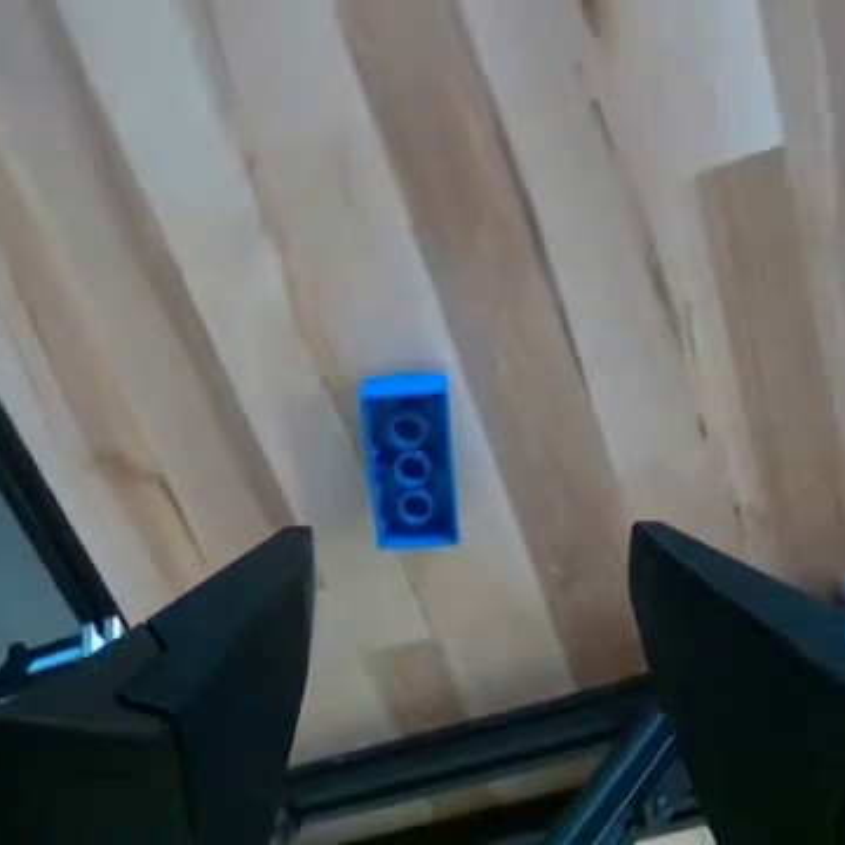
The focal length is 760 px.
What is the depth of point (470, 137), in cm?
26.9
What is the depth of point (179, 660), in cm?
6.7
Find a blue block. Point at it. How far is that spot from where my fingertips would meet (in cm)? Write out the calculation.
Where the fingertips would meet: pixel (483, 553), depth ~ 10.9 cm
Blue block: pixel (402, 400), depth ~ 28.4 cm
Forward = object depth - fingertip depth = 28.4 - 10.9 = 17.5 cm
Right of the fingertips ~ -1.3 cm
Down from the fingertips ~ -2.8 cm
Straight-line distance = sqrt(forward**2 + right**2 + down**2) = sqrt(17.5**2 + (-1.3)**2 + (-2.8)**2) = 17.8 cm
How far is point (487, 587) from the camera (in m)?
0.332
